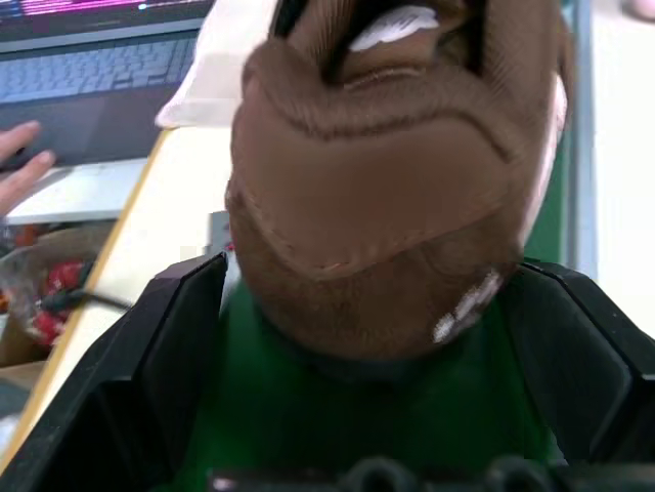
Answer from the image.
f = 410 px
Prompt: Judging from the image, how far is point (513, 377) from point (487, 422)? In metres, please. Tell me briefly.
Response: ~0.011 m

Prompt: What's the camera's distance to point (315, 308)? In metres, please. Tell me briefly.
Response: About 0.076 m.

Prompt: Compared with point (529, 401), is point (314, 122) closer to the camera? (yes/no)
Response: Yes

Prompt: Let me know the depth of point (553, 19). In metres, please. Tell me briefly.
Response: Approximately 0.064 m.

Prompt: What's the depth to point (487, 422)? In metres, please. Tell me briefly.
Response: 0.085 m, roughly.

